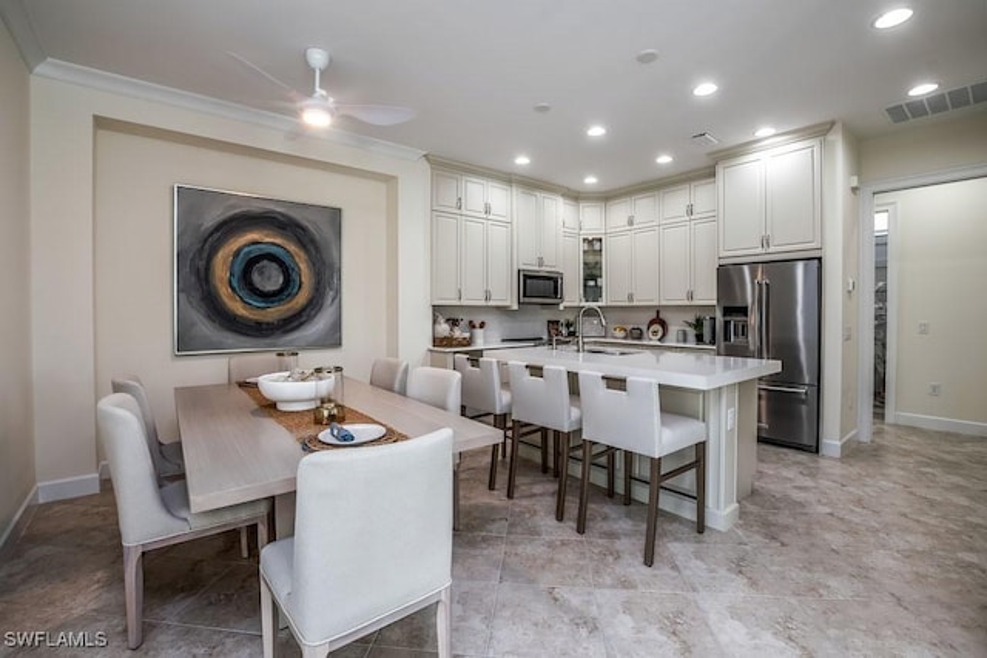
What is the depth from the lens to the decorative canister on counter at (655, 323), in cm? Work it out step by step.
Edge pixels: (657, 309), (657, 341)
Physical size parallel to the image plane ≈ 40.0 cm
Size in the image = 341 − 309 = 32 px
Focal length ≈ 460 px
Distance = focal length × physical size ÷ size in the image = 460 × 40.0 ÷ 32 = 575.0 cm
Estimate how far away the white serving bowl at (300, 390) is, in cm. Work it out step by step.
Edge pixels: (257, 386), (334, 384)
Physical size parallel to the image plane ≈ 35.0 cm
Size in the image = √((334 − 257)² + (386 − 384)²) = 77 px
Distance = focal length × physical size ÷ size in the image = 460 × 35.0 ÷ 77 = 209.1 cm
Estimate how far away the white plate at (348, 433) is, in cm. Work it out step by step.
Edge pixels: (317, 435), (386, 434)
Physical size parallel to the image plane ≈ 25.3 cm
Size in the image = √((386 − 317)² + (435 − 434)²) = 69 px
Distance = focal length × physical size ÷ size in the image = 460 × 25.3 ÷ 69 = 168.7 cm
